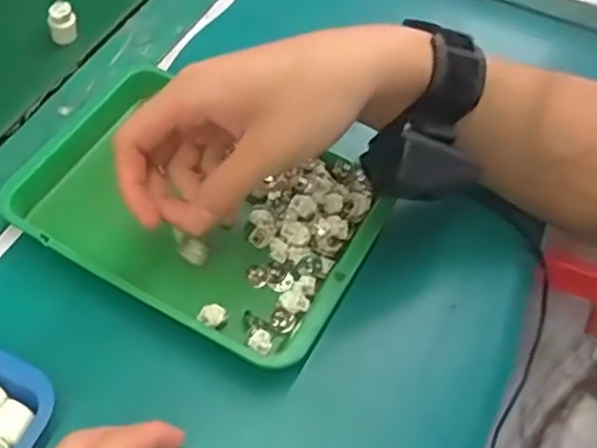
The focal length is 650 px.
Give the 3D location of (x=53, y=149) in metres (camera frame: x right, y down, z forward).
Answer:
(-0.164, -0.049, 0.415)

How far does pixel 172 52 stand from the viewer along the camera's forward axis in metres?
0.518

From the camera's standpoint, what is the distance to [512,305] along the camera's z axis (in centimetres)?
47.5

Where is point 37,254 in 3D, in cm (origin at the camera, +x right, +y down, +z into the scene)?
(-16.5, 1.9, 38.8)

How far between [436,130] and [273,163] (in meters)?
0.096

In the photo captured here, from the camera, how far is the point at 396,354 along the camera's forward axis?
1.611ft

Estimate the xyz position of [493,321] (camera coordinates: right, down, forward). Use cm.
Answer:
(13.1, 7.0, 48.2)

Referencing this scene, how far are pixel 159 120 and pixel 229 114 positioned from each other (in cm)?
3.5

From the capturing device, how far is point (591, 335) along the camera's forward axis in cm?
122.6

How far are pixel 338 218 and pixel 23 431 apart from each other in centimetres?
23.3

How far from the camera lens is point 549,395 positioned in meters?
1.229

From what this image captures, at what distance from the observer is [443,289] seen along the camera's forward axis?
478 millimetres

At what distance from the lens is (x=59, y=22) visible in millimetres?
504

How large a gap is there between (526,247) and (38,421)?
31.7 cm

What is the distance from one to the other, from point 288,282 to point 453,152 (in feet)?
0.388

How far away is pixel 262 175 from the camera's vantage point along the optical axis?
1.128 ft

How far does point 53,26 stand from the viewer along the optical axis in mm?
505

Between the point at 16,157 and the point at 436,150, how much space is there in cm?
27.4
